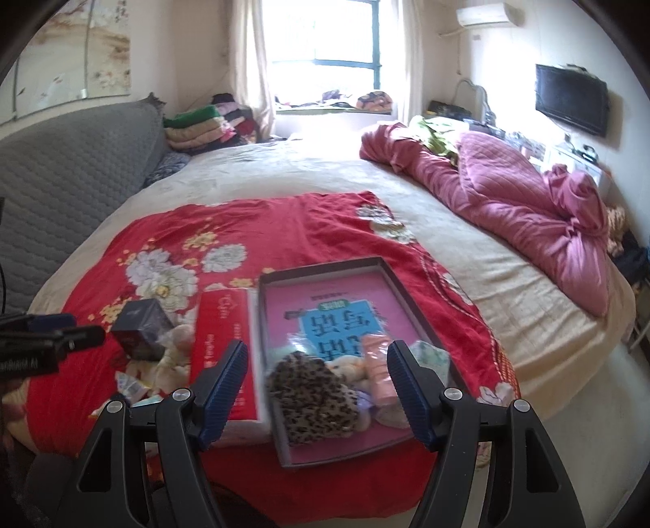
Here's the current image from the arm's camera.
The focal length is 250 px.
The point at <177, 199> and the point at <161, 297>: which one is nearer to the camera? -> the point at <161, 297>
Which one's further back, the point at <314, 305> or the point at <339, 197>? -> the point at <339, 197>
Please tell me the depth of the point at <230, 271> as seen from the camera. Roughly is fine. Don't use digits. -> forty-eight centimetres
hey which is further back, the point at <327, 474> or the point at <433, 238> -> the point at <433, 238>
